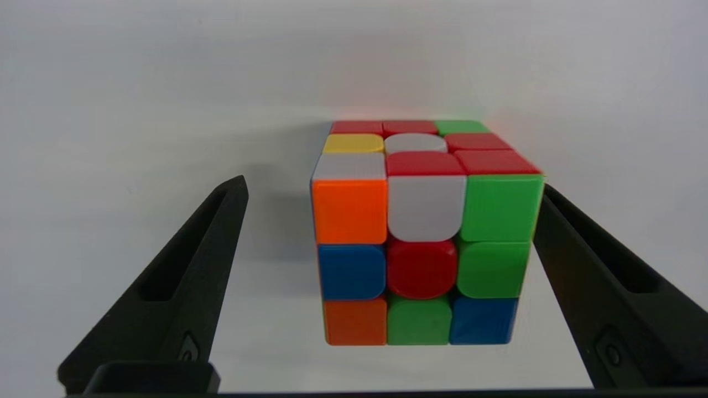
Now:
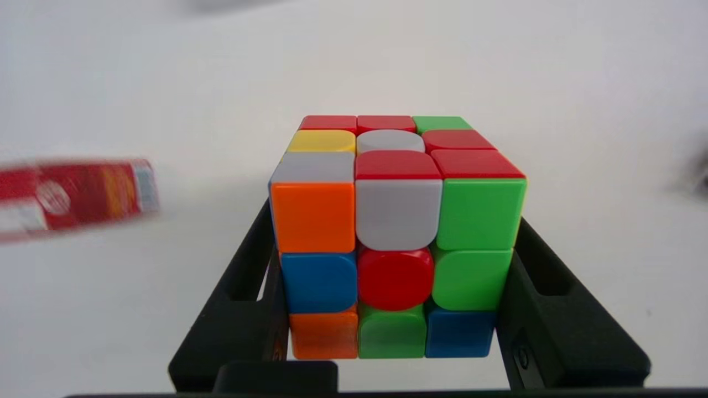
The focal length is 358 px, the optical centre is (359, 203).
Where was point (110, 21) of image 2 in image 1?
out of view
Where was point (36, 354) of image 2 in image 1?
out of view
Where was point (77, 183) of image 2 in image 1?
out of view
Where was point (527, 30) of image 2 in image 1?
out of view
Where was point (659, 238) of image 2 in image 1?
out of view
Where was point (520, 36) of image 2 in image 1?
out of view
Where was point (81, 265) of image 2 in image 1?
out of view
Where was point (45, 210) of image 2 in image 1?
out of view
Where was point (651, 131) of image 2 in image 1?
out of view
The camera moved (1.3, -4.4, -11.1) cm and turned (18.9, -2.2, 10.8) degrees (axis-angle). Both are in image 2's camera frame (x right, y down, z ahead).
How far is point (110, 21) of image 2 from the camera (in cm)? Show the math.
Match in image 1: out of view, so can't triangulate
Estimated depth ≈ 23.1 cm
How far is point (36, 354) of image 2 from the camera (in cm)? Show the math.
Match in image 1: out of view, so can't triangulate
Estimated depth ≈ 25.6 cm
